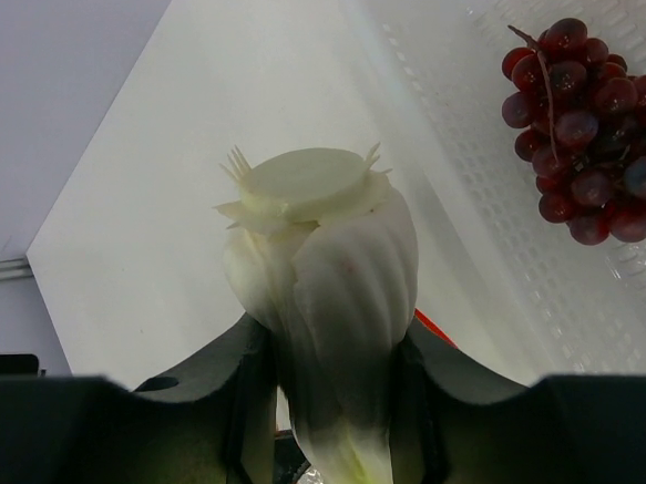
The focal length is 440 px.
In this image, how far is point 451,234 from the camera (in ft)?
1.11

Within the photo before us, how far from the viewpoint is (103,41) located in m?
0.50

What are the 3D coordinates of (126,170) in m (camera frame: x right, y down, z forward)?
(-0.261, -0.096, 0.586)

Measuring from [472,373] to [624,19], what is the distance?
28.7cm

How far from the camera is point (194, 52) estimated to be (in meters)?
0.49

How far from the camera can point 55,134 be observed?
589mm

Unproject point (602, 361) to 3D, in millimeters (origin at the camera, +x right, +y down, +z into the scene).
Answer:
(153, 66, 229)

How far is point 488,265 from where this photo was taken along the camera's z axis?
22.2cm

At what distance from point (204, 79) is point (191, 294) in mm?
250

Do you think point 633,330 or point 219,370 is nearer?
point 219,370

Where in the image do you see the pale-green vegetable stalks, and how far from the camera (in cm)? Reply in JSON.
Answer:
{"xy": [334, 254], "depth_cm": 9.0}

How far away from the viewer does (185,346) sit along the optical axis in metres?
0.55

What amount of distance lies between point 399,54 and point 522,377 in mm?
243

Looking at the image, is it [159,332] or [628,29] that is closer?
[628,29]

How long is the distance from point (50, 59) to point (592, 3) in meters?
0.53

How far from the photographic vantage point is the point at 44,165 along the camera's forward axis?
0.63m

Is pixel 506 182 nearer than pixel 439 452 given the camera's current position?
No

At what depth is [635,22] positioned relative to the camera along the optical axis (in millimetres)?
254
